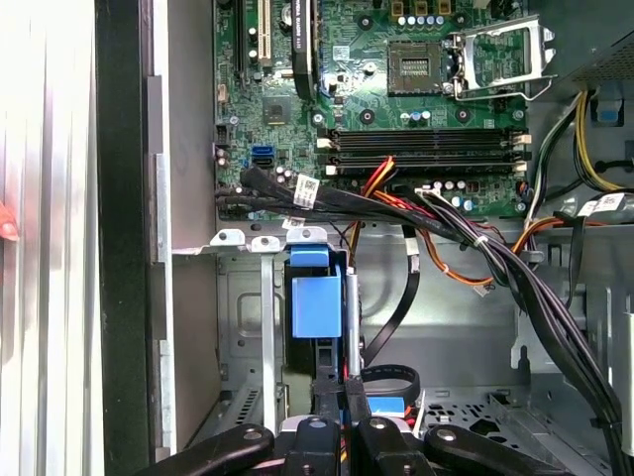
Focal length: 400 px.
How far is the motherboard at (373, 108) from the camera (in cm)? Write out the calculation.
Actual size ≈ 24.2 cm
Edge pixels: (216, 108), (524, 108)
Size in the image = 524 - 216 = 308 px
Distance = focal length * actual size / size in the image = 400 * 24.2 / 308 = 31.4 cm
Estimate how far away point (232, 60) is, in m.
0.31
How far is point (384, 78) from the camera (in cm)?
30.8
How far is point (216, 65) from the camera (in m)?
0.31
